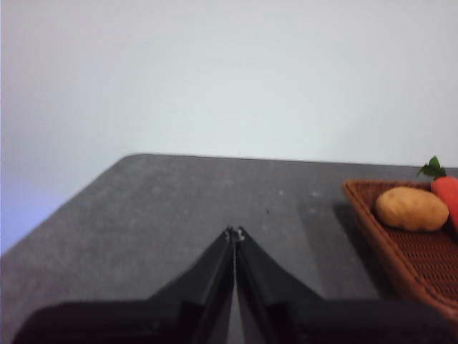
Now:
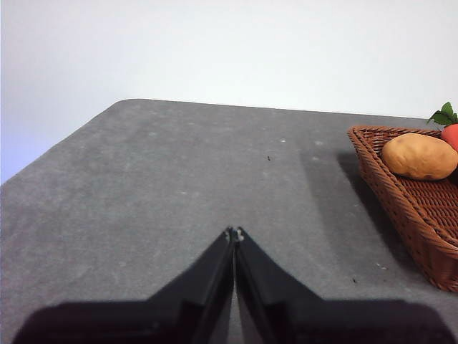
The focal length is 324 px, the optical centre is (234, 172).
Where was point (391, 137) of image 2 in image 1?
[383, 191]
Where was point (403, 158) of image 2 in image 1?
[396, 211]
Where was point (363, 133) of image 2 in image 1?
[356, 187]
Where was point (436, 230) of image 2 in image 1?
[427, 289]
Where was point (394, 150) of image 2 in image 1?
[386, 203]
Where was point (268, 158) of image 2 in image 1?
[267, 211]
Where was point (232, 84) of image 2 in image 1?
[231, 138]
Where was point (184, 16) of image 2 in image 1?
[187, 80]
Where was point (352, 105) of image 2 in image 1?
[346, 155]
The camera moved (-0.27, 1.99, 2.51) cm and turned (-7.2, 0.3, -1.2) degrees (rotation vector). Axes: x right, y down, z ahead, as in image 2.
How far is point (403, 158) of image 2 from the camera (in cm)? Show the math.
Match in image 1: (396, 211)
Lens distortion: small
Corrected for the turn = (396, 211) rotated by (7.2, -0.3, 1.2) degrees = (392, 173)
Disparity in y = 173 - 158 = 15 px
Pixels from centre = 173 - 172 = 1 px
Depth = (focal length · move down - pixels from centre · move ahead) / disparity = (324 · 1.99 - 1 · 2.51) / 15 = (644.76 - 2.51) / 15 = 642.25 / 15 = 42.8 cm
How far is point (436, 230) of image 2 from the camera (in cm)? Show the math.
Match in image 1: (427, 289)
Lens distortion: small
Corrected for the turn = (427, 289) rotated by (7.2, -0.3, 1.2) degrees = (416, 248)
Disparity in x = 416 - 436 = -20 px
Pixels from centre = 416 - 234 = 182 px
Depth = (focal length · move right - pixels from centre · move ahead) / disparity = (324 · (-0.27) - 182 · 2.51) / (-20) = (-87.48 - 456.82) / (-20) = -544.3 / (-20) = 27.2 cm
